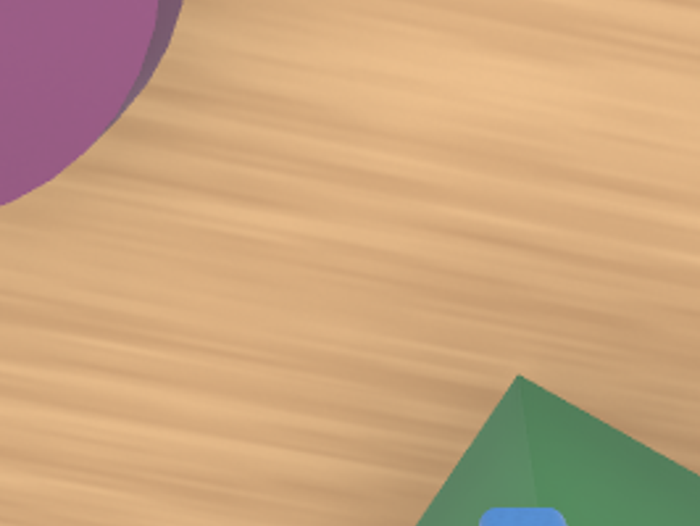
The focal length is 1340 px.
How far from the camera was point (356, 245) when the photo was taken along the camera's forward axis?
0.190 meters

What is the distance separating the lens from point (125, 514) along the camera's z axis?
206mm

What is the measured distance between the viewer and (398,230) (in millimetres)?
189

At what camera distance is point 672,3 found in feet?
0.578

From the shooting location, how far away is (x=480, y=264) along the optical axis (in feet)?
0.623

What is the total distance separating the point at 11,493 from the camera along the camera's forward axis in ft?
0.677

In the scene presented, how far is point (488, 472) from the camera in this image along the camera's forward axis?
18.4 centimetres

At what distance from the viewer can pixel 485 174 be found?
0.609ft

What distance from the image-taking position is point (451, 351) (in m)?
0.195
